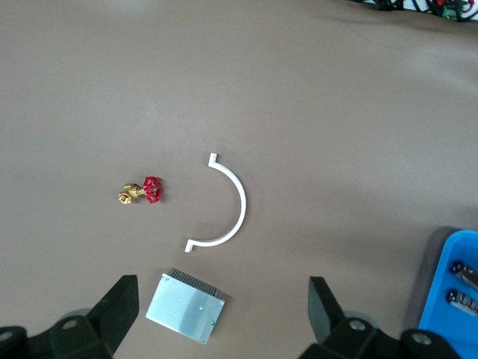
What's the minimum gripper opening that fits around the box at (184,307)? Report lengths in centimeters.
About 13.1 centimetres, judging by the image.

